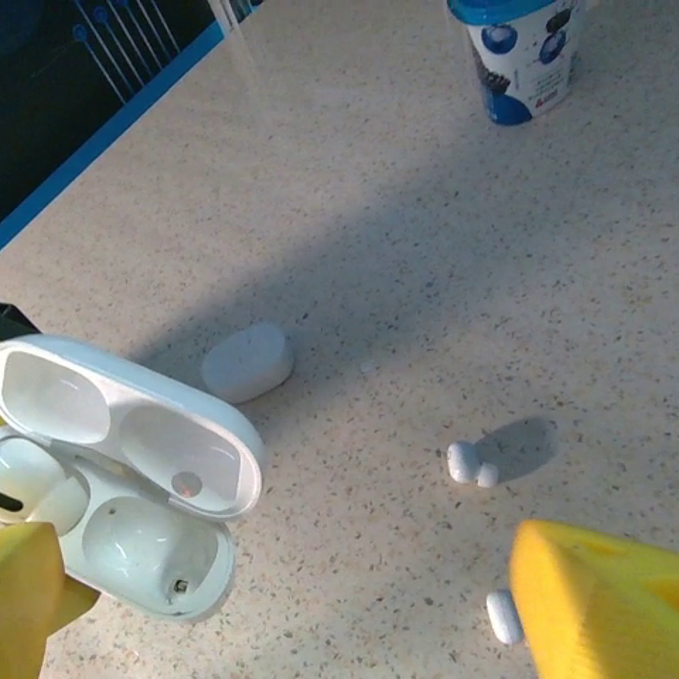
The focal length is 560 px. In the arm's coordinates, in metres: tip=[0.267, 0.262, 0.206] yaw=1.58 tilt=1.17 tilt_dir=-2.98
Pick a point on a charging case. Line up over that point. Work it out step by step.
Charging case: at (105, 481)
Where the gripper would land: below the image
Gap right in the image ≈ -0.036 m
Gap up in the image ≈ 0.016 m
Image right, in the arm's axes = (cos(yaw), sin(yaw)) = (cos(1.58), sin(1.58)) = (-0.009, 1.000)
Image up, in the arm's axes = (-sin(yaw), cos(yaw)) = (-1.000, -0.009)
Move = gap right × image right + gap up × image up = -0.036 × (-0.009, 1.000) + 0.016 × (-1.000, -0.009) = (-0.016, -0.036) m
New position = tip + move = (0.267, 0.262) + (-0.016, -0.036) = (0.251, 0.226) m
Length of the move = √((-0.016)² + (-0.036)²) = 0.039 m
Already lined up (within 0.02 m)? 0.039 ≥ 0.02, so no
